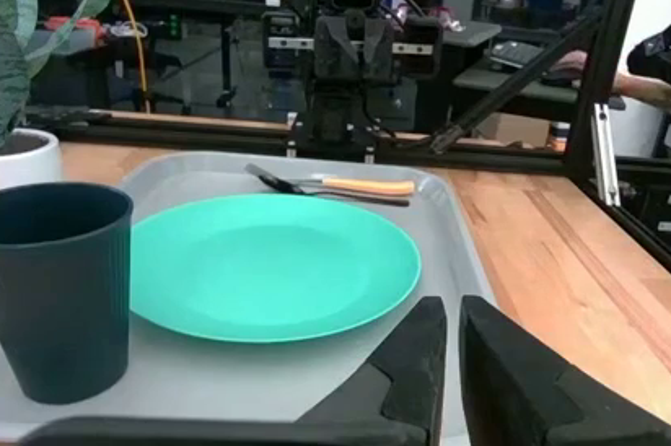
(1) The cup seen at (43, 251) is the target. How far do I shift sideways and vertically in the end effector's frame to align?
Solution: 7.0 inches to the left; 1.5 inches down.
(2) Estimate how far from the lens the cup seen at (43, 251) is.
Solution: 9.6 inches.
